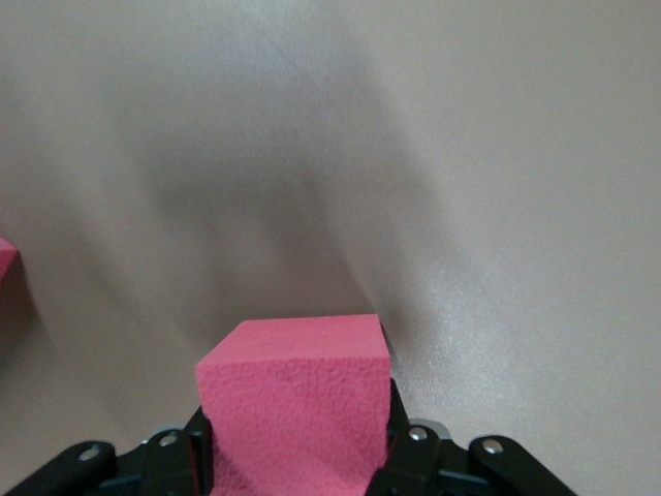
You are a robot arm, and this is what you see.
For the log: distance between the red block located at (293, 388) and point (98, 422)? Tell me briefly.
Measured in 3D, the distance from the red block located at (293, 388) to point (98, 422) is 5in.

Can you tell if the red block located at (293, 388) is closer to the camera than point (101, 327)? Return a boolean.
true

Please identify which of point (316, 436) and point (116, 404) is nearest the camera. Tell me briefly.
Of point (316, 436) and point (116, 404), the lower depth value goes to point (316, 436).

